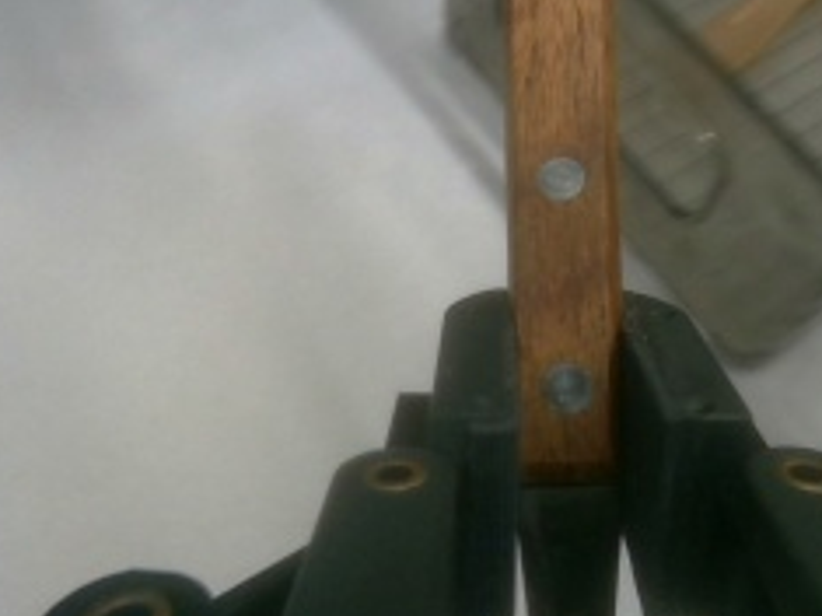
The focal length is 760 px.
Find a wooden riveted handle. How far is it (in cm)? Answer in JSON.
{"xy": [571, 222], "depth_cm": 8.3}
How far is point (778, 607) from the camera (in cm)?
6.0
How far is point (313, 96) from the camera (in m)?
0.240
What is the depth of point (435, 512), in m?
0.063
